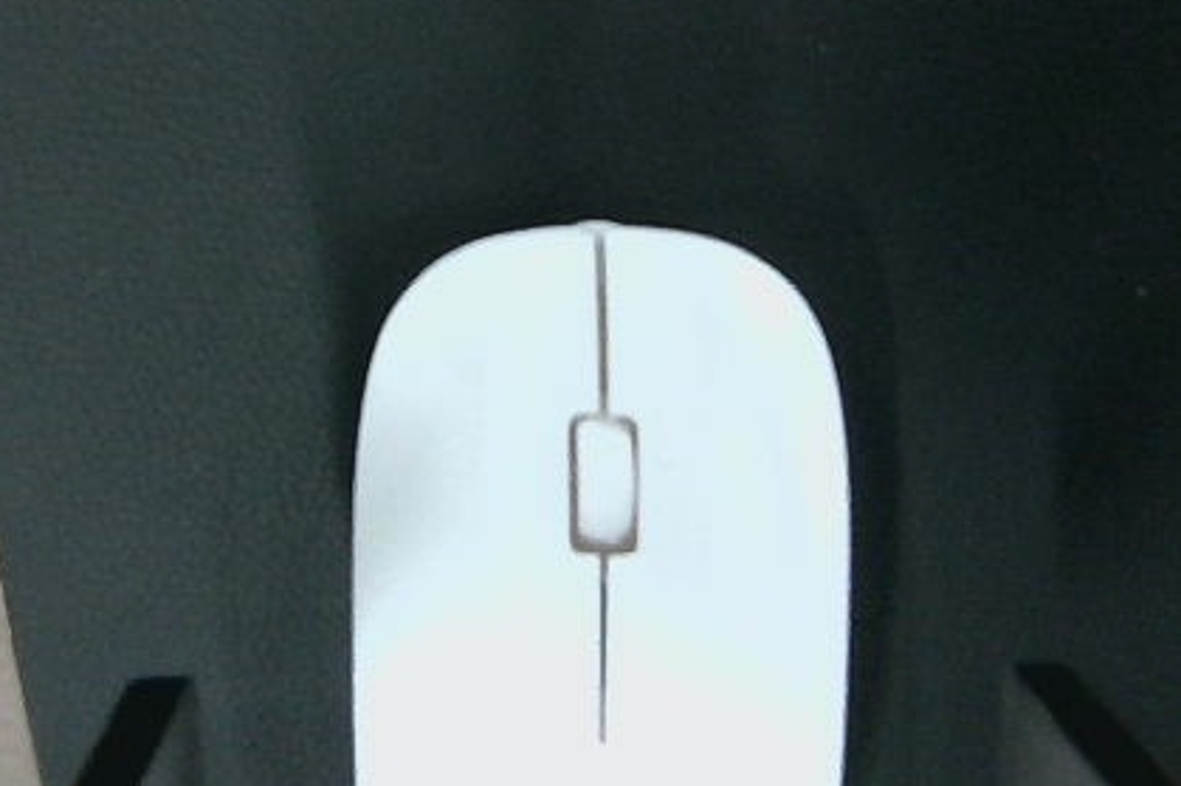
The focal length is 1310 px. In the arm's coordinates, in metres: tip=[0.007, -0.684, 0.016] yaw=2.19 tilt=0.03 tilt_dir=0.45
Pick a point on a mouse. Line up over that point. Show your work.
Mouse: at (604, 522)
Going straight down, the gripper lands at: (589, 699)
Error right in the image ≈ 0.002 m
Error up in the image ≈ 0.025 m
Image right, in the arm's axes = (cos(yaw), sin(yaw)) = (cos(2.19), sin(2.19)) = (-0.580, 0.814)
Image up, in the arm's axes = (-sin(yaw), cos(yaw)) = (-0.814, -0.580)
Move = error right · image right + error up · image up = 0.002 · (-0.580, 0.814) + 0.025 · (-0.814, -0.580) = (-0.022, -0.013) m
Target = tip + move = (0.007, -0.684) + (-0.022, -0.013) = (-0.015, -0.697) m
Length of the move = √((-0.022)² + (-0.013)²) = 0.026 m
Lined up before the move (within 0.02 m)? 0.026 ≥ 0.02, so no
